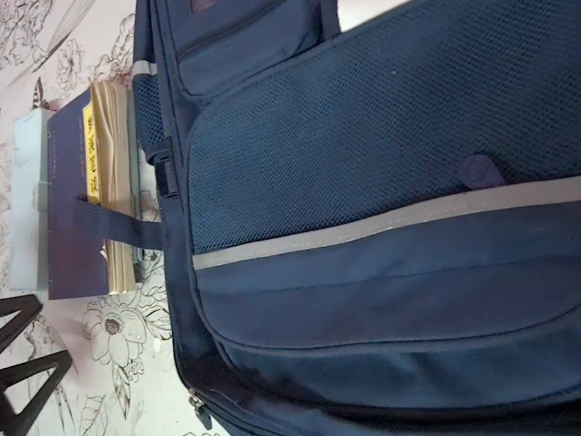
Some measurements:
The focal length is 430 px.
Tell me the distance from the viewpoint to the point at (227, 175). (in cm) 27.5
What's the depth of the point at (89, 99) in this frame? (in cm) 41.1
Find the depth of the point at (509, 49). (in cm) 19.6
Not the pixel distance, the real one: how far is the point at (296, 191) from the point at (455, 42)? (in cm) 10.4
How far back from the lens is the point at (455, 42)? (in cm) 20.7
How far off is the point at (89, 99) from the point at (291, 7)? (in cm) 24.2
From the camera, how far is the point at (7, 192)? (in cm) 54.9
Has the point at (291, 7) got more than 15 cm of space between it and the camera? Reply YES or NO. YES
